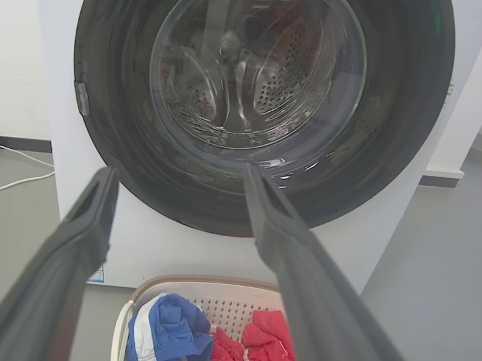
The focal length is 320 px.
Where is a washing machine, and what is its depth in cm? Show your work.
Position in the image: (248, 46)
Opposite edges: (50, 110), (442, 110)
Apparent span = 442 - 50 = 392 px
Actual span ~ 55.5 cm
Depth = focal length * actual span / apparent span = 320 * 55.5 / 392 = 45.3 cm
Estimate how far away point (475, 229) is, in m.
0.99
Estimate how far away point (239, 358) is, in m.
0.49
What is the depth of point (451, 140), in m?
1.13
